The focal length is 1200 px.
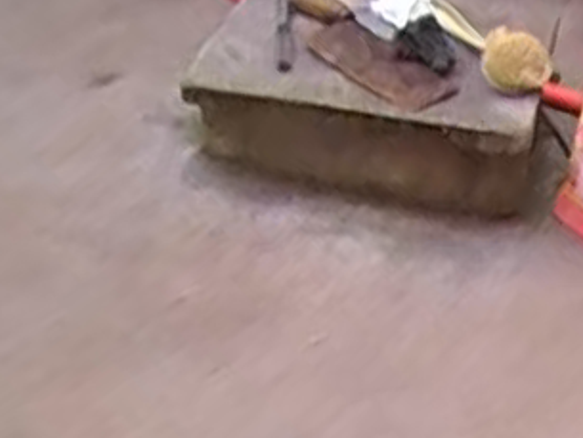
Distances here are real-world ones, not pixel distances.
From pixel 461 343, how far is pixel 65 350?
37.0 cm

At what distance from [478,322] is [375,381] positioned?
0.452 ft

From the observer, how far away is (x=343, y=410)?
3.573 feet

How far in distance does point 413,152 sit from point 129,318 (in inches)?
13.60

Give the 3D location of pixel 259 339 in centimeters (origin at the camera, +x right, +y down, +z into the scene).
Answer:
(-3.0, 11.5, 116.3)

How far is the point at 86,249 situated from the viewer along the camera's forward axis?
49.94 inches

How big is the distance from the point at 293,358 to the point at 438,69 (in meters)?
0.377

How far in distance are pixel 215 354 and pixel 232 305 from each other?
0.071 m

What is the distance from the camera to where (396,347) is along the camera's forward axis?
116.5cm

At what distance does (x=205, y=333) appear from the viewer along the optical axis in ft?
3.834

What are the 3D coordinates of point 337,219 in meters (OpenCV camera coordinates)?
(0.050, 0.000, 1.313)

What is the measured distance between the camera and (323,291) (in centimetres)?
121.8

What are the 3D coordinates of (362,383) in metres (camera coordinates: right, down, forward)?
(0.066, 0.153, 1.120)

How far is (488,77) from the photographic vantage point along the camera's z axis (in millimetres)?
1278

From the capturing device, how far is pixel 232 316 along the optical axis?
118.6 centimetres

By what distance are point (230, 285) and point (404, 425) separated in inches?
9.69

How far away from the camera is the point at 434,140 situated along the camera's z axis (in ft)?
4.190

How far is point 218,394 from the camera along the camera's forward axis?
43.33 inches
